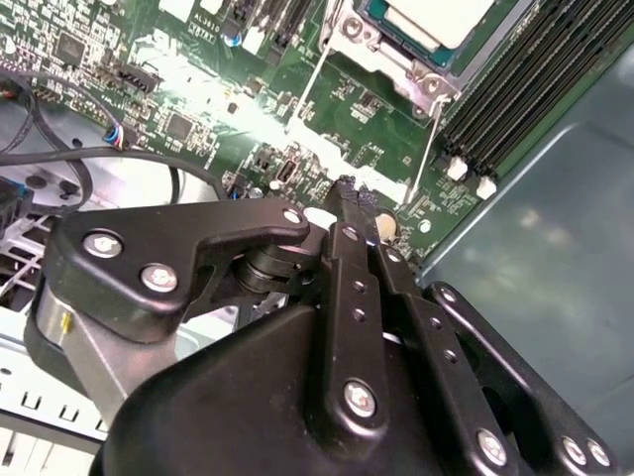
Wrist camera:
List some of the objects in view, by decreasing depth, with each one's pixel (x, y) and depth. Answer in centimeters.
- black cable: [174, 175], 22.2 cm
- black cable: [79, 169], 20.3 cm
- green motherboard: [177, 84], 19.2 cm
- black cable: [30, 100], 19.1 cm

